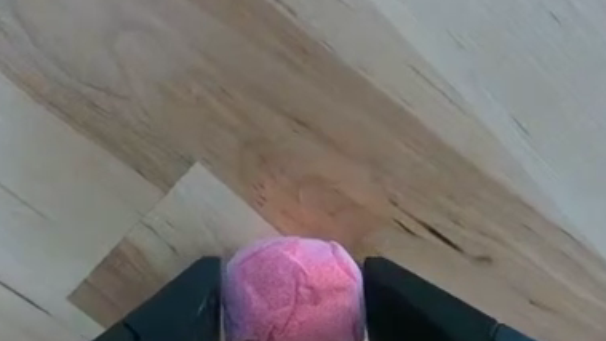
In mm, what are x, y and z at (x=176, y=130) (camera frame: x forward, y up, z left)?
(101, 8, 25)

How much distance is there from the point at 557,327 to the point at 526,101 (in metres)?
0.054

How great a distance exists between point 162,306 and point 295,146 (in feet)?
0.139

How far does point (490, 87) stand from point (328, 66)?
3.2 cm

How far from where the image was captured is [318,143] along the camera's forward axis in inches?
4.13

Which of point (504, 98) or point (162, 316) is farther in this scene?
point (504, 98)

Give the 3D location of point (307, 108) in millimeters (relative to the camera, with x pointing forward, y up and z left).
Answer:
(103, 12, -1)

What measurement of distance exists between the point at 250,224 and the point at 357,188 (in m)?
0.024

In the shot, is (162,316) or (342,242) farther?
(342,242)

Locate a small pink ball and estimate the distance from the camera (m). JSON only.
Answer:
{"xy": [293, 308], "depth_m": 0.092}

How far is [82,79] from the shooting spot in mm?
97

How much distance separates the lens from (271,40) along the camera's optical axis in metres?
0.098

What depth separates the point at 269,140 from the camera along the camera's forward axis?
0.104m

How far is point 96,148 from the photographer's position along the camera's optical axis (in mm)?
101

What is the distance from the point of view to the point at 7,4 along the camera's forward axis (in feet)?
0.301

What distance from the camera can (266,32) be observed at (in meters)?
0.098

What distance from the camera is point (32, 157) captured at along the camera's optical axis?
100 mm
